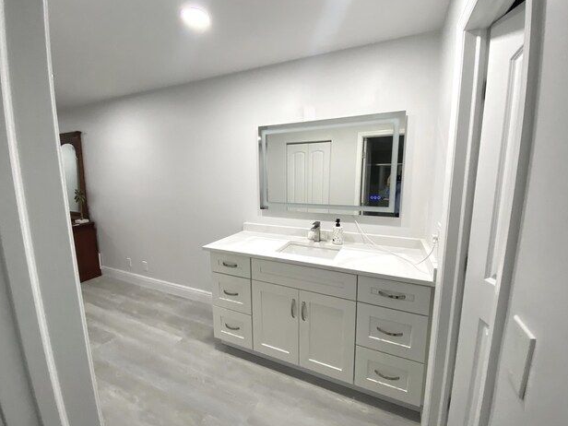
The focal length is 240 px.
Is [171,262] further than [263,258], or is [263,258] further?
[171,262]

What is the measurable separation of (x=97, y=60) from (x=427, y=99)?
2.49m

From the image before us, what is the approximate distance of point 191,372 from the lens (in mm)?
1772

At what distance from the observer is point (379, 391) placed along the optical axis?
4.82 feet

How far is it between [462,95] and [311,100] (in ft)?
3.81

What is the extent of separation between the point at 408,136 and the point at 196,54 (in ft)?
5.49

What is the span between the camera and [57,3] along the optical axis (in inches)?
50.0

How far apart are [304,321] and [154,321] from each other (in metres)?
1.64

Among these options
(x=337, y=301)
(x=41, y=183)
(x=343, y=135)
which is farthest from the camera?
(x=343, y=135)

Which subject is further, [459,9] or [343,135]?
[343,135]

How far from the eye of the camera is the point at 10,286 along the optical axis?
32 centimetres

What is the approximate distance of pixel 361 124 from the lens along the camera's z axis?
178cm

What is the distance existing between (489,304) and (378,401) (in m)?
1.12

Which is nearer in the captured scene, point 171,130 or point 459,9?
point 459,9

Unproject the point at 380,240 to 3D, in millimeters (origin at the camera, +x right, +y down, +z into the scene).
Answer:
(737, 208, 1837)

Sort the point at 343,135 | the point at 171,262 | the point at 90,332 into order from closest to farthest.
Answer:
the point at 343,135
the point at 90,332
the point at 171,262

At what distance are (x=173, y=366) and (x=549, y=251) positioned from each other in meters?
2.20

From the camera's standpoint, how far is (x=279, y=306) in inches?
66.4

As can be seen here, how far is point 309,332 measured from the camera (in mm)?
1625

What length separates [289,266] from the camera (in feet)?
5.27

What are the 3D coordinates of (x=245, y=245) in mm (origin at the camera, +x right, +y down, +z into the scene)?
(-297, 256, 1900)

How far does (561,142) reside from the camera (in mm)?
378

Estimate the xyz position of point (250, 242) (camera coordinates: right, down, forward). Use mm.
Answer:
(-276, 241, 2010)
